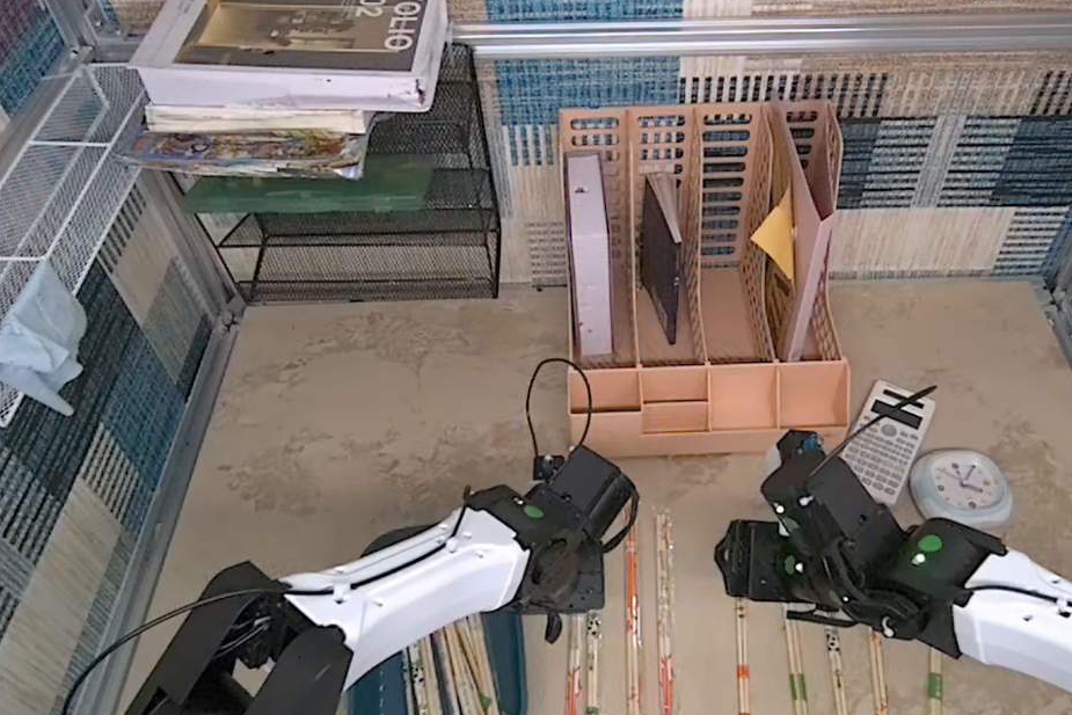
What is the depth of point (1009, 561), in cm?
57.2
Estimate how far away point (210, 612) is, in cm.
47.7
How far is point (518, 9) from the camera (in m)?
0.96
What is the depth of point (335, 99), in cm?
83.3
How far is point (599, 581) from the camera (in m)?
0.82
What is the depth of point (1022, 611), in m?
0.54
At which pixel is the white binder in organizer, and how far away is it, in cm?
(586, 205), 103.9 cm
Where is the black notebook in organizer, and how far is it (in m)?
(660, 210), 1.070 m
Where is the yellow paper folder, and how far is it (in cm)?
(773, 235), 91.9 cm
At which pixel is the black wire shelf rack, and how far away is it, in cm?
(451, 250), 122.2 cm
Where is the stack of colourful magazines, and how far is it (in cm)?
(191, 141), 84.0 cm
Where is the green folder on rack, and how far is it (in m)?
(389, 185), 1.049 m
